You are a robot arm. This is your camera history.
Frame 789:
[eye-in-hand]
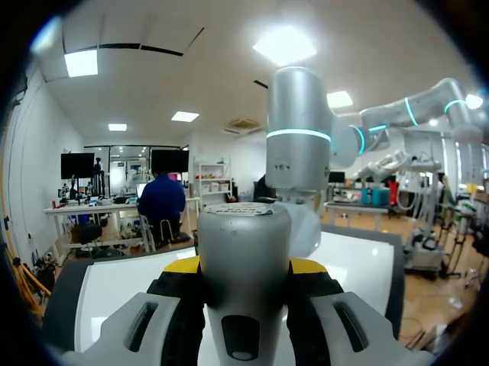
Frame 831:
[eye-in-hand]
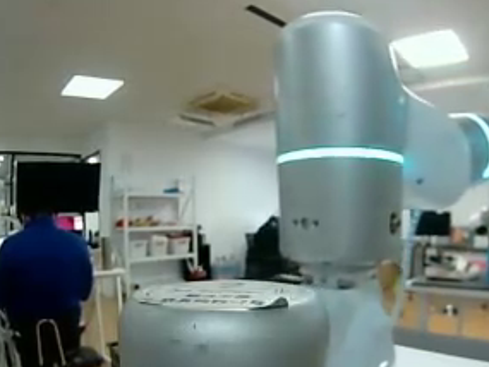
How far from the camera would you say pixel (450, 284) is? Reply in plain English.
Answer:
About 1391 mm from the camera.
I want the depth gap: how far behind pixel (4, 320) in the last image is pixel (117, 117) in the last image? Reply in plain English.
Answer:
3316 mm.
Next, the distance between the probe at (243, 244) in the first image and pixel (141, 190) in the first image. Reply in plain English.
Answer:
Best guess: 2286 mm.
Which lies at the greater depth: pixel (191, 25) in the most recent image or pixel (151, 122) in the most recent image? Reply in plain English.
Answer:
Looks like pixel (151, 122) in the most recent image.
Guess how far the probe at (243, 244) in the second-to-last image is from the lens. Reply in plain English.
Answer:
74 mm, roughly.
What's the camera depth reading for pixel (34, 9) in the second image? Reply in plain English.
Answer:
Estimated at 2204 mm.
